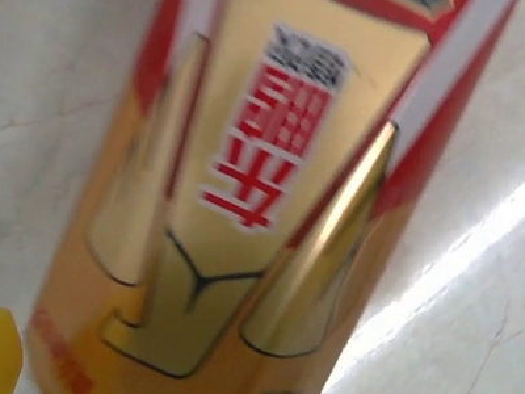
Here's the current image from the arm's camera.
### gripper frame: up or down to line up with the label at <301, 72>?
Up.

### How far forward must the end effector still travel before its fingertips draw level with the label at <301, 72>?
14 mm forward.

